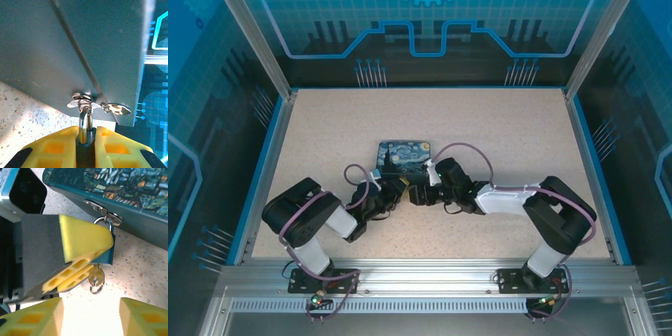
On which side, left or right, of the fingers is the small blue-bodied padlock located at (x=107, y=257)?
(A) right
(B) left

A

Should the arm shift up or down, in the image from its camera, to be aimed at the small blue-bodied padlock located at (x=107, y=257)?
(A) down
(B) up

B

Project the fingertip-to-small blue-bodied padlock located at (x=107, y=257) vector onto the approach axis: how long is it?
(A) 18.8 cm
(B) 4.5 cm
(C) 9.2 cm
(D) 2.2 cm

D

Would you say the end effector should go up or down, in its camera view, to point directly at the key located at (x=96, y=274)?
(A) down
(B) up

B

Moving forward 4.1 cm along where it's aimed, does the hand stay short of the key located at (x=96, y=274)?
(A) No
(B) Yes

A

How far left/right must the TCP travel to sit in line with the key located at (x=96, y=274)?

0.4 cm right

